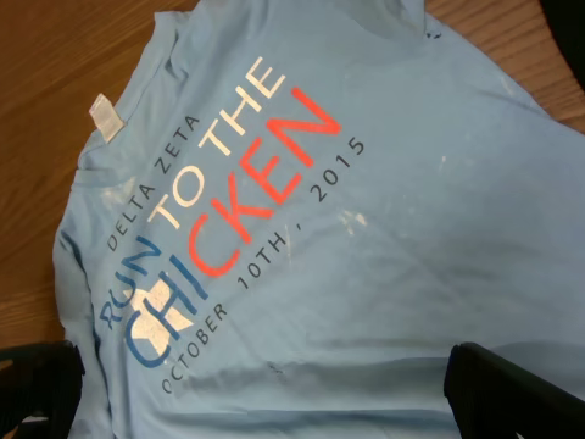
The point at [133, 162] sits 39.2 centimeters from the camera.
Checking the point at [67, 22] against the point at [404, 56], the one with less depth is the point at [404, 56].
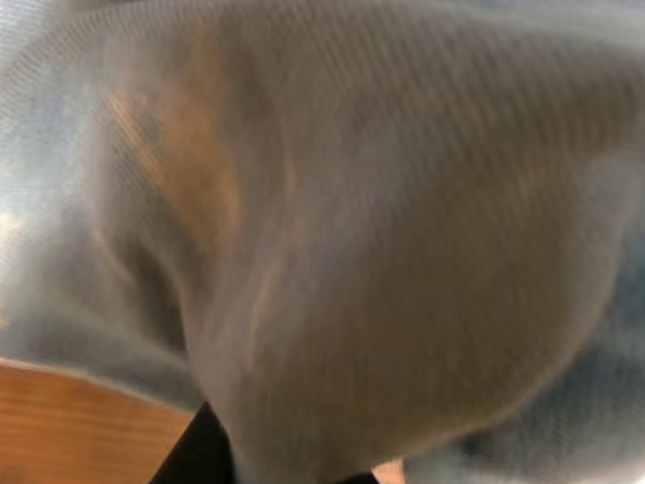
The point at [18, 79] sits 8.5 centimeters from the camera.
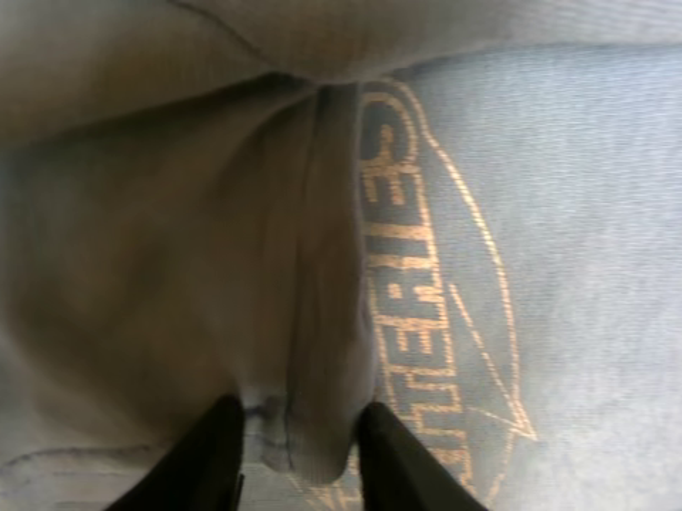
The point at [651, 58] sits 7.8 centimeters from the camera.
